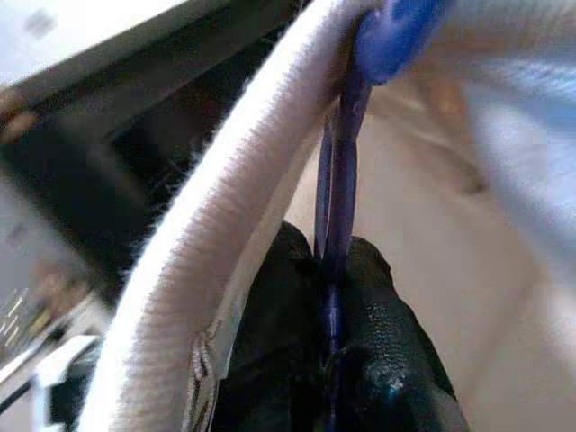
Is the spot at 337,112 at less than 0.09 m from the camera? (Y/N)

Y

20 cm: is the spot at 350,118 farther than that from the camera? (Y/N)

N

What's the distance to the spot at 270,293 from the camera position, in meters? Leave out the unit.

0.064

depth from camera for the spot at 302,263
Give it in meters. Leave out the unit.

0.073

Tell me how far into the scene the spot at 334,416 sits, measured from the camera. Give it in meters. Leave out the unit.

0.060

